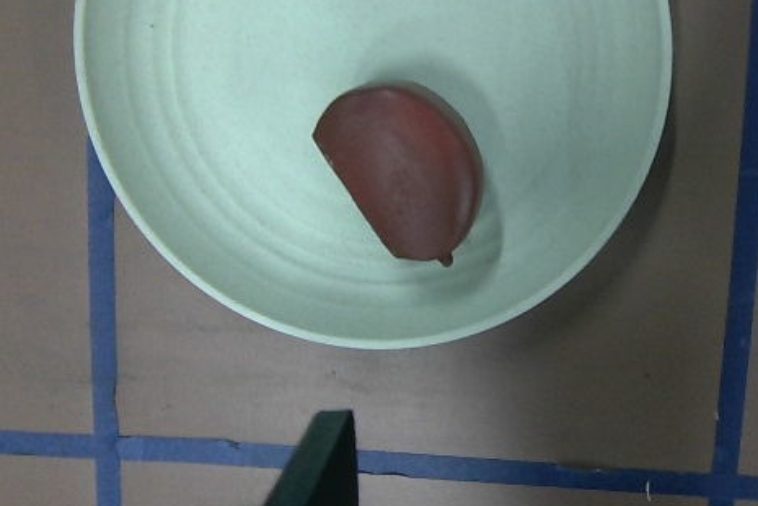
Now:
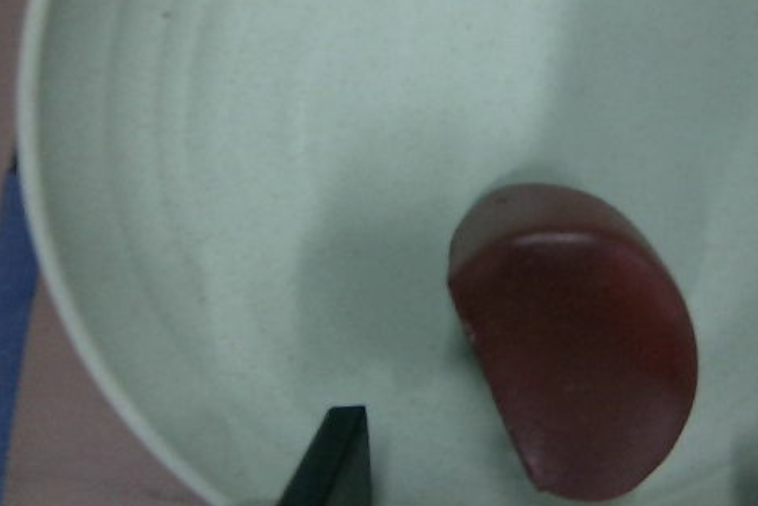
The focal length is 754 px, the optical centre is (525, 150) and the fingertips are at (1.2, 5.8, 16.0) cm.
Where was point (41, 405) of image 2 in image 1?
[129, 278]
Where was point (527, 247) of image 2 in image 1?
[346, 103]
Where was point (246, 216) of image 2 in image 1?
[221, 139]
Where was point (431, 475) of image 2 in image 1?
[358, 283]
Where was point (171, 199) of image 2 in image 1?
[175, 133]
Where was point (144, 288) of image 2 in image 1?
[166, 184]
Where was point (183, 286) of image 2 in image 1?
[190, 183]
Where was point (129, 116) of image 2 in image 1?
[142, 87]
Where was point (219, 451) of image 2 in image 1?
[221, 273]
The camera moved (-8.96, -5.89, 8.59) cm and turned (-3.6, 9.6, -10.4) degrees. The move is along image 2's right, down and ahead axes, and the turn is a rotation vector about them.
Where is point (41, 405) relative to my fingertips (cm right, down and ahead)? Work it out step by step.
In image 1: (129, 278)
Lens distortion: small
Corrected for the turn = (129, 278) rotated by (3.6, -9.6, 10.4) degrees = (-61, 148)
Parallax in y = 148 - 405 = -257 px
Pixels from centre = 148 - 150 = -2 px
Depth = (focal length · move down - pixels from centre · move ahead) / parallax = (754 · (-5.89) - (-2) · 8.59) / (-257) = (-4441.06 - (-17.18)) / (-257) = -4423.88 / (-257) = 17.2 cm
Right of the camera = (x - centre x) · depth / focal length = (41 - 525) · 17.2 / 754 = -11.0 cm
Down from the camera = (y - centre y) · depth / focal length = (405 - 150) · 17.2 / 754 = 5.8 cm
Offset = (right, down, depth) - fingertips = (-11.0, 5.8, 17.2) - (1.2, 5.8, 16.0) = (-12.2, 0.0, 1.2) cm
Between the fingers? no
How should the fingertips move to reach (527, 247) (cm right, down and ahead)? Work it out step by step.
In image 1: (346, 103)
Lens distortion: small
Corrected for the turn = (346, 103) rotated by (3.6, -9.6, 10.4) degrees = (221, 6)
Parallax in x = 221 - 527 = -306 px
Pixels from centre = 221 - 525 = -304 px
Depth = (focal length · move right - pixels from centre · move ahead) / parallax = (754 · (-8.96) - (-304) · 8.59) / (-306) = (-6755.84 - (-2611.36)) / (-306) = -4144.48 / (-306) = 13.5 cm
Right of the camera = (x - centre x) · depth / focal length = (527 - 525) · 13.5 / 754 = 0.0 cm
Down from the camera = (y - centre y) · depth / focal length = (247 - 150) · 13.5 / 754 = 1.7 cm
Offset = (right, down, depth) - fingertips = (0.0, 1.7, 13.5) - (1.2, 5.8, 16.0) = (-1.2, -4.1, -2.5) cm
Between the fingers? no
